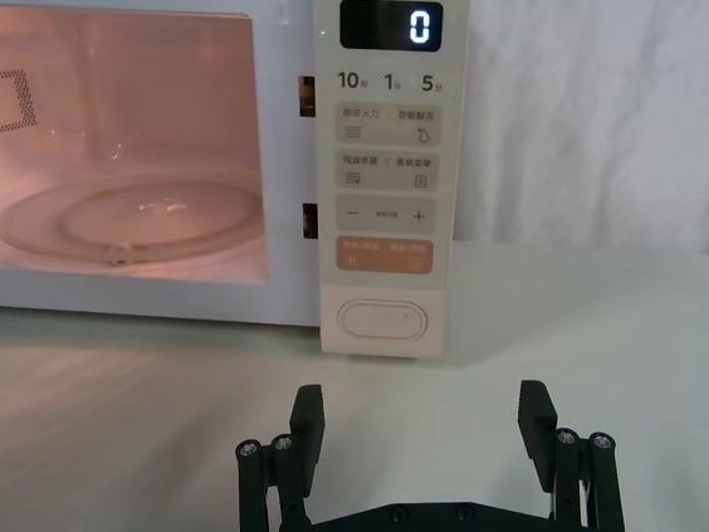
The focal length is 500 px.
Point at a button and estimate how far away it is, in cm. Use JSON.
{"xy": [382, 320], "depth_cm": 32.2}
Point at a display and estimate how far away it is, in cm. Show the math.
Location: (392, 24)
Edge pixels: (340, 23), (442, 27)
Size in the image = sqrt((442 - 340)^2 + (27 - 23)^2) = 102 px
Actual size ≈ 5.2 cm
Depth = focal length * actual size / size in the image = 500 * 5.2 / 102 = 25.5 cm
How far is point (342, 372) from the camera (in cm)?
33.4
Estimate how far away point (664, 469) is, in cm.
27.4
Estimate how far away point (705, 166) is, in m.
0.603
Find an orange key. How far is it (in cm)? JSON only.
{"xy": [382, 255], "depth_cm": 30.4}
